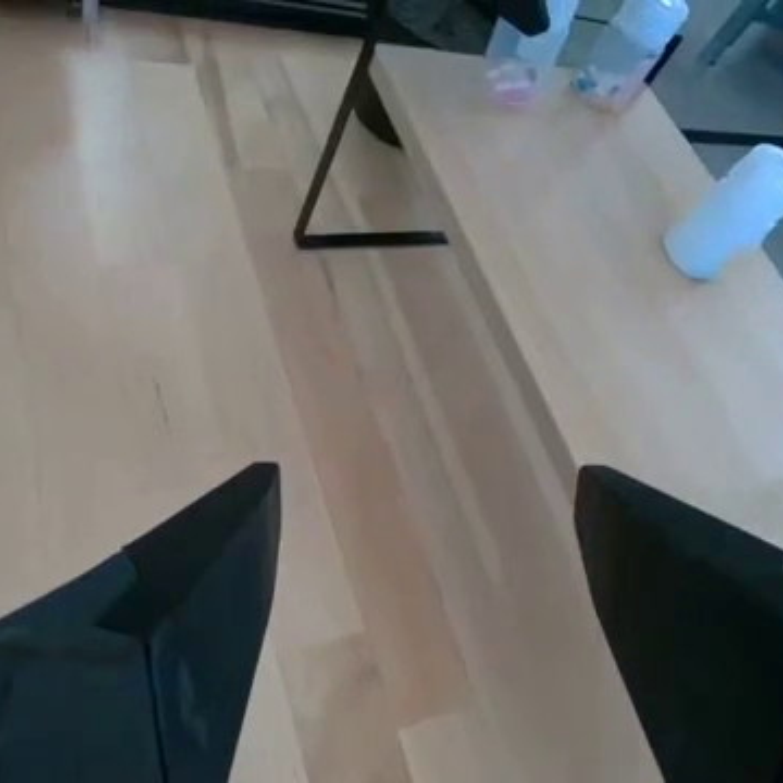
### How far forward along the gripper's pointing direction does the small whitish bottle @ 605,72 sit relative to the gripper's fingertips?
338 mm

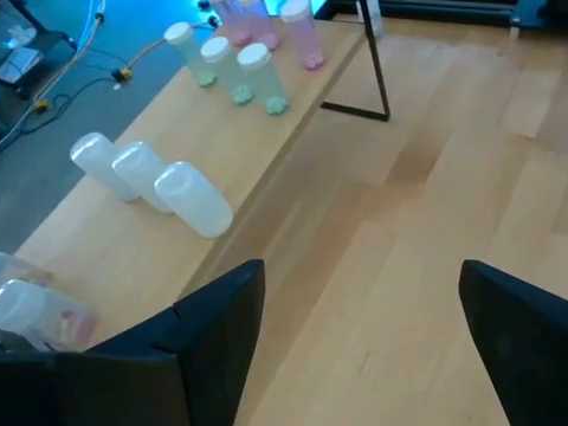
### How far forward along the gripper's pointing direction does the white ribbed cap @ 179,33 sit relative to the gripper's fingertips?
311 mm

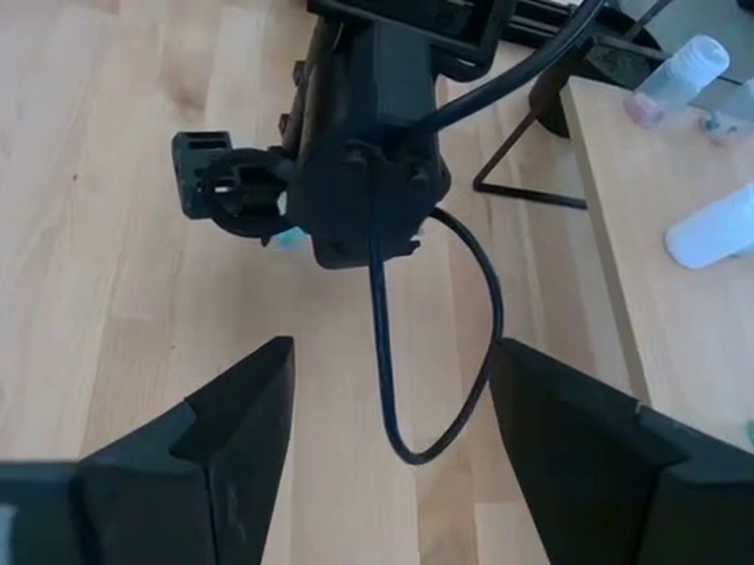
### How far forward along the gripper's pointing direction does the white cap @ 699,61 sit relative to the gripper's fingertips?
292 mm

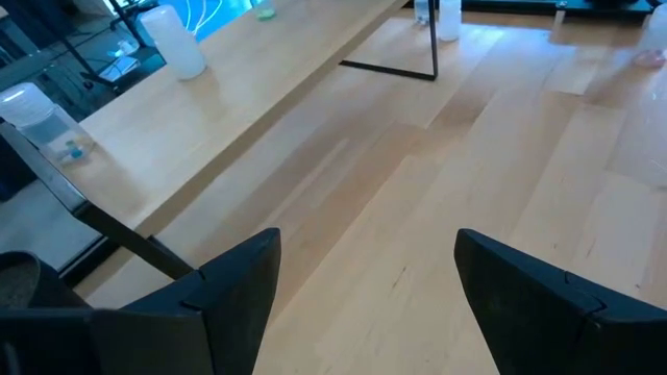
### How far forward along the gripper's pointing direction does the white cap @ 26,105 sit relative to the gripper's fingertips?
164 mm

